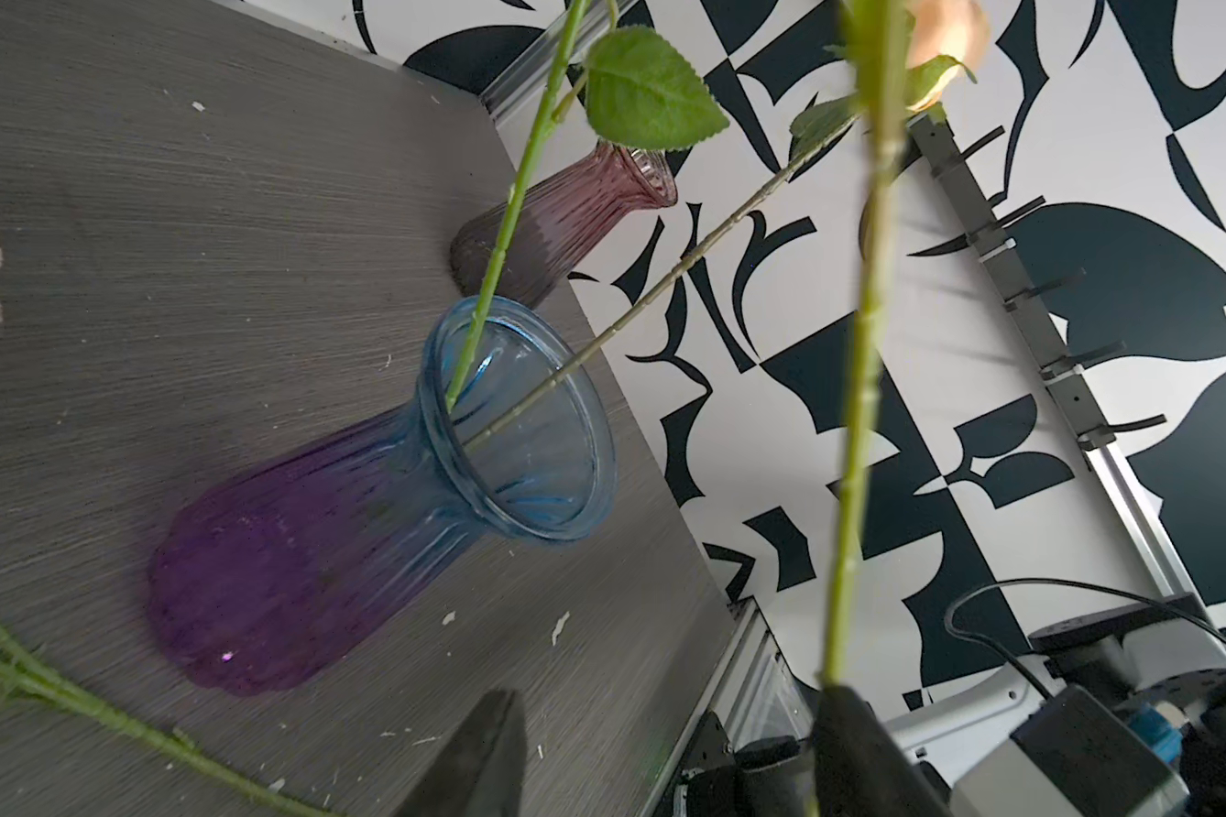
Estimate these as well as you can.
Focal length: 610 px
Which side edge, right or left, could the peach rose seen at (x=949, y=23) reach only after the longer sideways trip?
left
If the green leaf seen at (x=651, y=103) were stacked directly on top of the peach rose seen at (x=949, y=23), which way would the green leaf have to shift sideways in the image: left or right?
right
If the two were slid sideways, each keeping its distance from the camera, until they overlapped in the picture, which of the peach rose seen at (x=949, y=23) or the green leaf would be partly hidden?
the peach rose
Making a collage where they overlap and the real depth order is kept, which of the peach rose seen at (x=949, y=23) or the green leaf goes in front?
the green leaf
